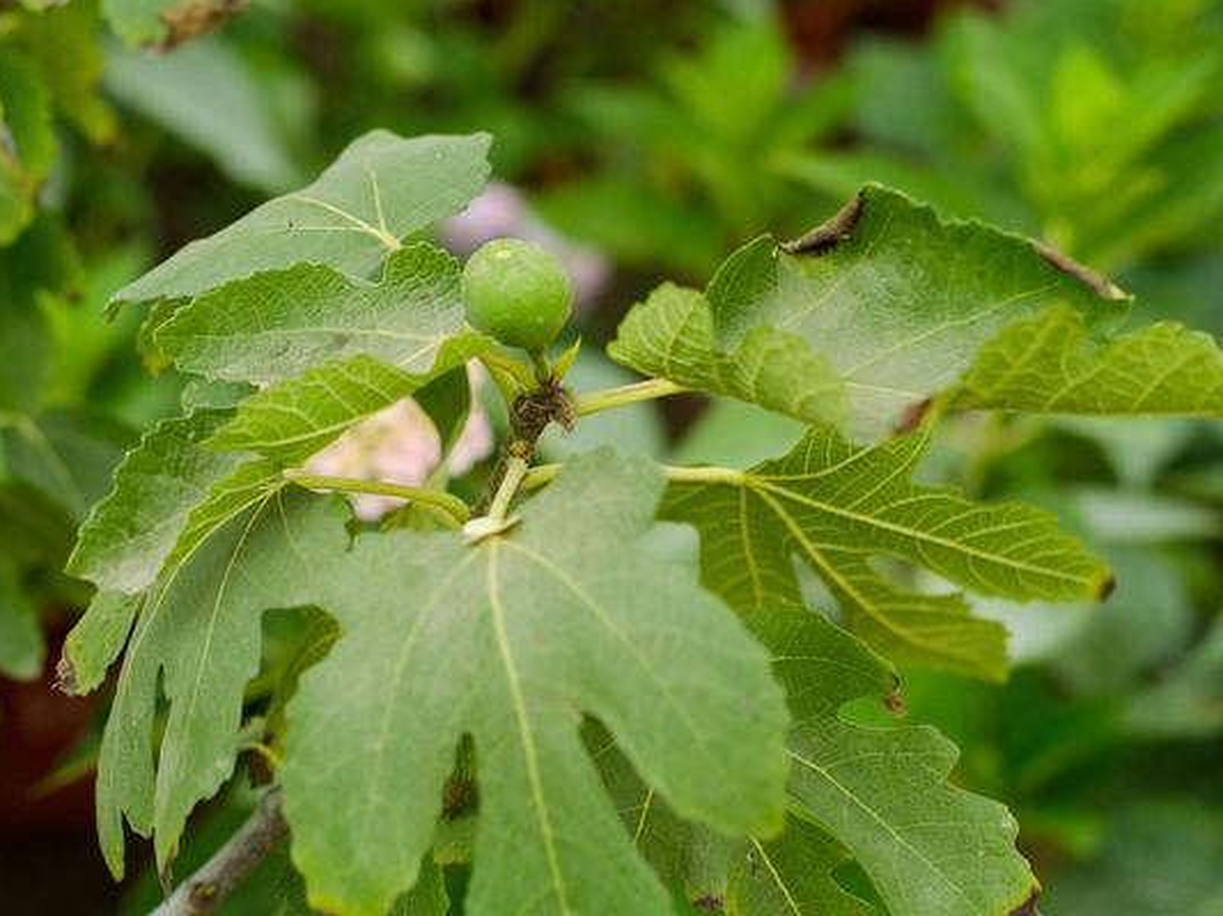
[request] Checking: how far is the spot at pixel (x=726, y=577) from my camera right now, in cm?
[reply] 66.0
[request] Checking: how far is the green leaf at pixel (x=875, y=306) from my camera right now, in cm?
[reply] 57.5
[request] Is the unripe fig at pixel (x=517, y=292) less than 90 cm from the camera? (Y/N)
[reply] Y
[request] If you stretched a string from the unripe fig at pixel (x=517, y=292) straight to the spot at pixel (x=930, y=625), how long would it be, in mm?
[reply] 155
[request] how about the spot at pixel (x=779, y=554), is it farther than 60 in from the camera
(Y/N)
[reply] N
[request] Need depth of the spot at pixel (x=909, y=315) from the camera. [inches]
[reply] 22.5
